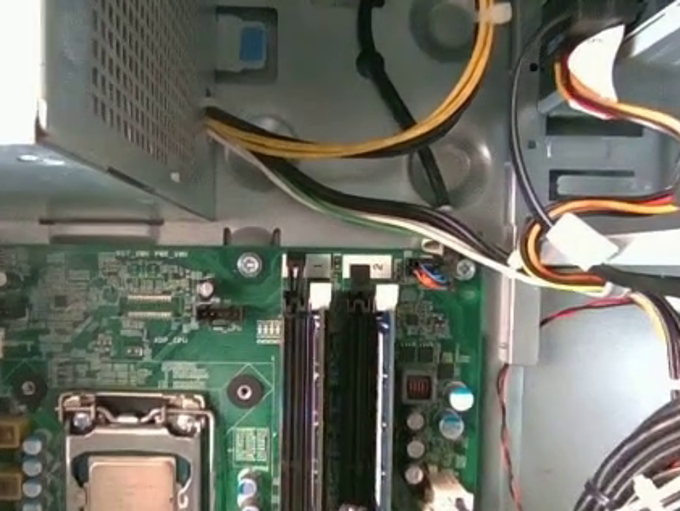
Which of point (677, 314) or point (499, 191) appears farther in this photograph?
point (499, 191)

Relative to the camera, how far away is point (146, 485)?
20.7 cm

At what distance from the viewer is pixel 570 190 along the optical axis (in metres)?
0.227

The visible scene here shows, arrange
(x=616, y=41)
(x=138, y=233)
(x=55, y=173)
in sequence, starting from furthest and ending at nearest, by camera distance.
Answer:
(x=138, y=233) > (x=616, y=41) > (x=55, y=173)

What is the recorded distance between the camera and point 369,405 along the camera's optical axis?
20.4 cm

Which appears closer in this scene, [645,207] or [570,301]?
[645,207]

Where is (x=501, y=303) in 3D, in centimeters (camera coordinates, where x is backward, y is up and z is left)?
(-22.9, -1.7, -5.6)

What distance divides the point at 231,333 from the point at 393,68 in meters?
0.108

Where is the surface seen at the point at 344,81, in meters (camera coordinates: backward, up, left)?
(-0.229, 0.060, -0.001)

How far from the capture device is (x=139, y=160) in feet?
0.396

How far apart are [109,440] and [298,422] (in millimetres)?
64

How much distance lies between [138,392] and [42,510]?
0.173 feet

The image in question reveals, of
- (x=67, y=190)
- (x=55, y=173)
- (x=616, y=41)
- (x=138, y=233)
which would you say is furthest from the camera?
(x=138, y=233)

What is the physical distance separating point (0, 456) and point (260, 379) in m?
0.095

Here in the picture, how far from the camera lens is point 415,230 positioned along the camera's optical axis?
216 mm

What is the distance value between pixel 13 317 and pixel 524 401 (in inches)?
7.19

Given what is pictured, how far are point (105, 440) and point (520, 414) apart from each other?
0.146 meters

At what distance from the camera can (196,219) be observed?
0.218m

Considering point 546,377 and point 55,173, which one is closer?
point 55,173

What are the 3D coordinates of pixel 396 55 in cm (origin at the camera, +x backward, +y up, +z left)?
(-23.0, 6.9, -1.9)

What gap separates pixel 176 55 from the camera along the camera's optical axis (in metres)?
0.158

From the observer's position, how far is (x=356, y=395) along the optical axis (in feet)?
0.673

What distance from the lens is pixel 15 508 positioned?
0.209 m
